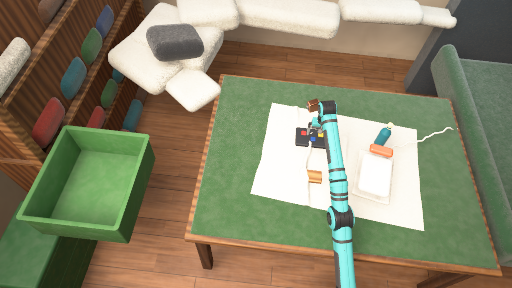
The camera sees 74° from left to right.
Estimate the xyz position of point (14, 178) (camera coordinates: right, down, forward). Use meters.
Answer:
(-1.503, 0.215, 2.103)

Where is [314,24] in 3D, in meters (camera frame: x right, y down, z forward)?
(0.453, -0.925, 2.615)

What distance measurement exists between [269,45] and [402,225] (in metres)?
2.606

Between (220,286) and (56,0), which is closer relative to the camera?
(56,0)

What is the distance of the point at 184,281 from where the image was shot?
2.403 metres

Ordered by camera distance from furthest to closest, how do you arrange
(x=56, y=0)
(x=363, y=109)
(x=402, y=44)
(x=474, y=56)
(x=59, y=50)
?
(x=402, y=44) → (x=474, y=56) → (x=363, y=109) → (x=59, y=50) → (x=56, y=0)

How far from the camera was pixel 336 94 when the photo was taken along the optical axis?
2.410 m

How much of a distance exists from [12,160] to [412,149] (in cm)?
237.7

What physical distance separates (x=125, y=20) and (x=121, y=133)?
4.219ft

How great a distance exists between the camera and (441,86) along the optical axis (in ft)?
8.680

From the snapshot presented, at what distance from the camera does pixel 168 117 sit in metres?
3.207

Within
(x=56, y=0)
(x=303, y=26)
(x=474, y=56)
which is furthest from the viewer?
(x=474, y=56)

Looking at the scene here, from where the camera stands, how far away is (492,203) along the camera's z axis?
76.76 inches

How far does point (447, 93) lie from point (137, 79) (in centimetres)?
226.8

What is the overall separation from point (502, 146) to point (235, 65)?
248.0 centimetres

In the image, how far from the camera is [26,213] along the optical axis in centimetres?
166.4

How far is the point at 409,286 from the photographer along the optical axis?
8.075 ft

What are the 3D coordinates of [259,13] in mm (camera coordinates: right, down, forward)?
(27, -1020, 2641)

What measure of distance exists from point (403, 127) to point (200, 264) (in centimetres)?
172.6

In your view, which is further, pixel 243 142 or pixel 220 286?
pixel 220 286

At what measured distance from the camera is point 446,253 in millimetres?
1808

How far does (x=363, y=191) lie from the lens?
1.940 meters
